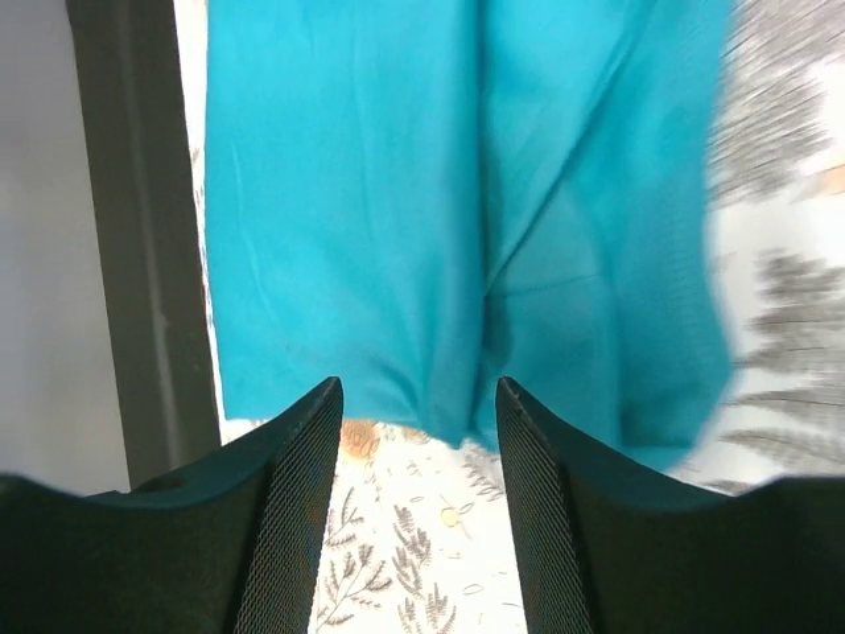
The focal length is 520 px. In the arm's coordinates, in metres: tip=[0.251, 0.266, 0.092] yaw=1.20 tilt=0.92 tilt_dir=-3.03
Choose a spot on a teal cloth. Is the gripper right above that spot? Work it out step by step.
Teal cloth: at (456, 185)
Where the gripper would land: (511, 356)
Error right in the picture ≈ -0.015 m
Error up in the picture ≈ 0.066 m
Picture right, in the arm's axes = (cos(yaw), sin(yaw)) = (cos(1.20), sin(1.20)) = (0.362, 0.932)
Picture up, in the arm's axes = (-sin(yaw), cos(yaw)) = (-0.932, 0.362)
Move = error right · picture right + error up · picture up = -0.015 · (0.362, 0.932) + 0.066 · (-0.932, 0.362) = (-0.067, 0.010) m
Goal = tip + move = (0.251, 0.266) + (-0.067, 0.010) = (0.184, 0.276) m
Distance to move = √((-0.067)² + 0.010²) = 0.068 m
Lined up (within 0.02 m)? 0.068 ≥ 0.02, so no
